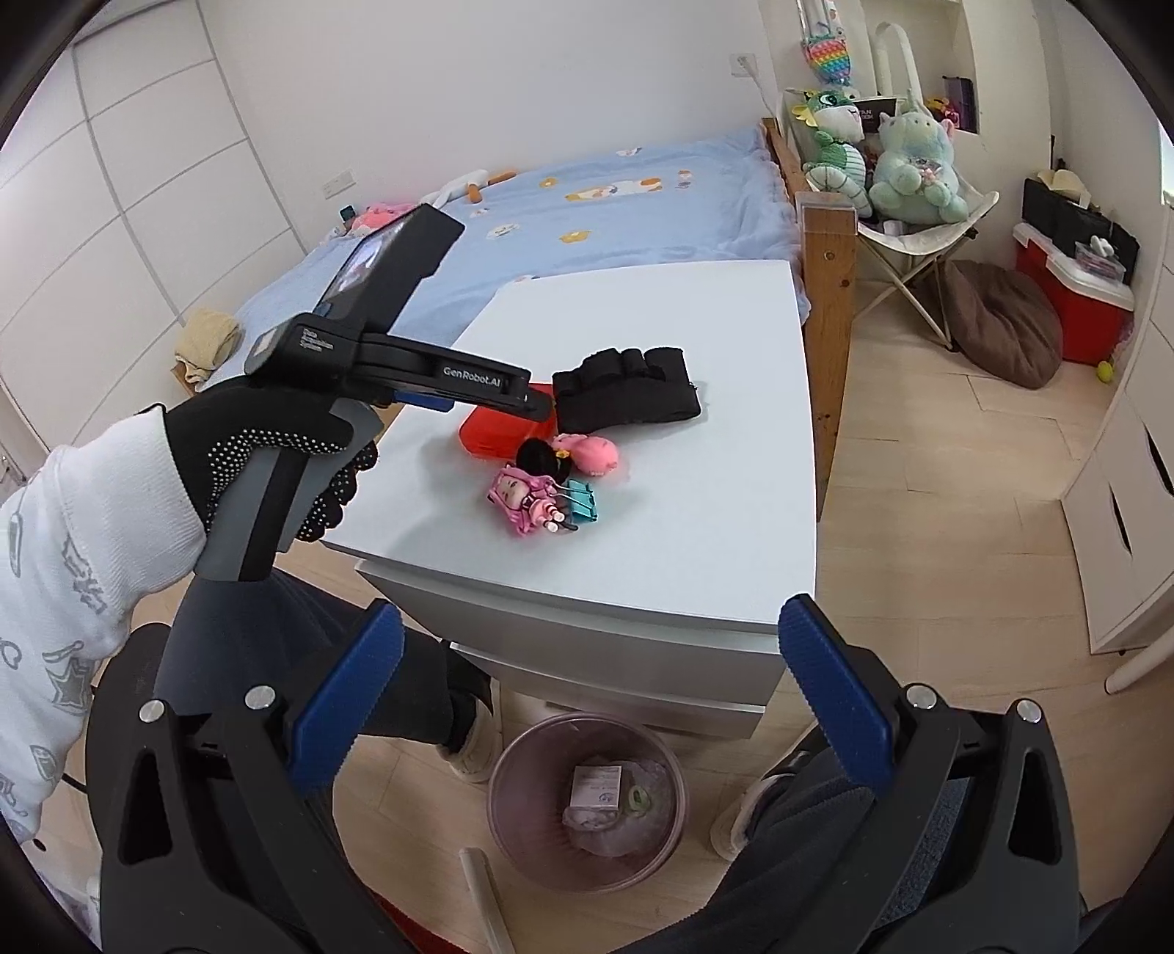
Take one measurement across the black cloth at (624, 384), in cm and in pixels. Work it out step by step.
Physical size ≈ 4.5 cm
Edge pixels: (620, 352), (630, 423)
Size in the image = √((630 - 620)² + (423 - 352)²) = 72 px
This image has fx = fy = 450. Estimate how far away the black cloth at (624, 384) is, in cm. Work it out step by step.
Distance from the camera = focal length · physical size / size in the image = 450 · 4.5 / 72 = 28.1 cm
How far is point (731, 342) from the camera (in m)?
0.33
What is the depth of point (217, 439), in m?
0.14
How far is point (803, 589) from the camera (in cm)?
19.3
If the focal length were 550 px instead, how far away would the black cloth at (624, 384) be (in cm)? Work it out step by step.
Distance from the camera = focal length · physical size / size in the image = 550 · 4.5 / 72 = 34.4 cm
